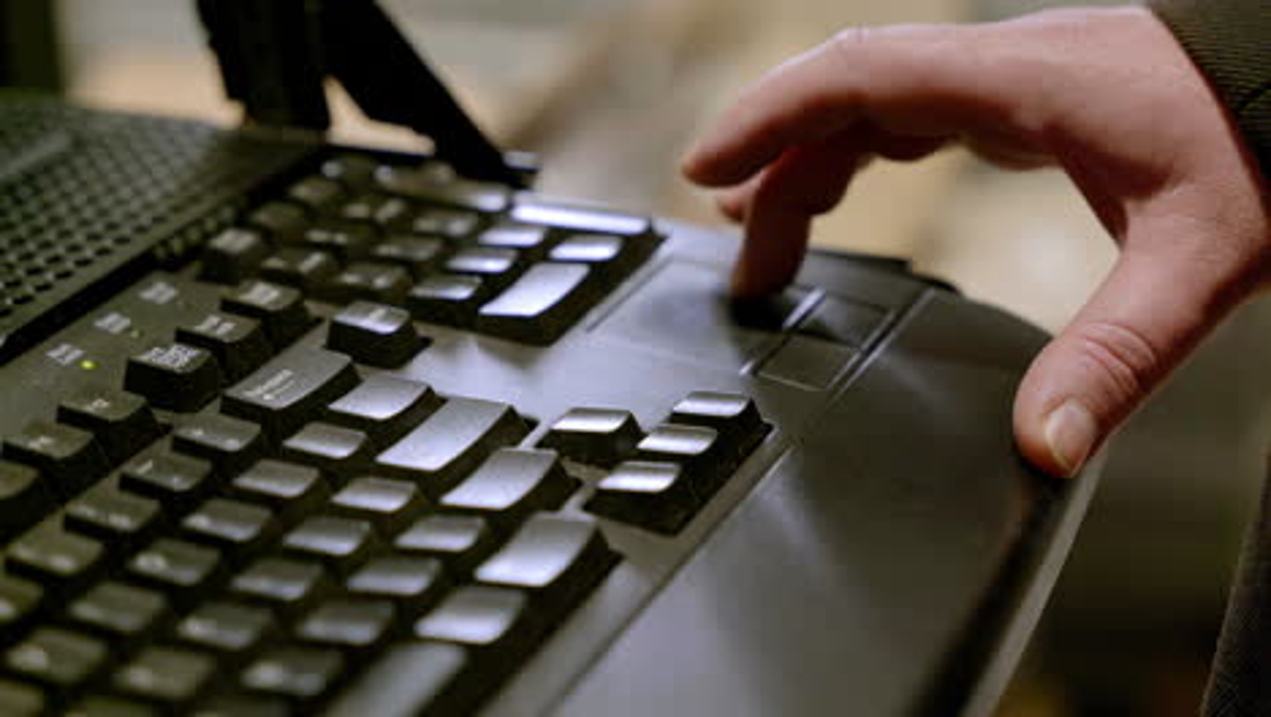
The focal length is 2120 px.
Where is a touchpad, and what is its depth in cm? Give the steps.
Position in the image: (702, 316)
Edge pixels: (612, 313), (788, 321)
Apparent size = sqrt((788 - 612)**2 + (321 - 313)**2) = 176 px
Real size ~ 4.1 cm
Distance from the camera = focal length * real size / apparent size = 2120 * 4.1 / 176 = 49.4 cm
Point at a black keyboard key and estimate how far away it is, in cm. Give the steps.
Position in the image: (452, 444)
Edge pixels: (376, 471), (517, 414)
Apparent size = sqrt((517 - 376)**2 + (471 - 414)**2) = 152 px
Real size ~ 3.1 cm
Distance from the camera = focal length * real size / apparent size = 2120 * 3.1 / 152 = 43.2 cm
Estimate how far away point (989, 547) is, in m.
0.416
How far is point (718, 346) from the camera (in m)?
0.478
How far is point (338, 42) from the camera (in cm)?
55.6
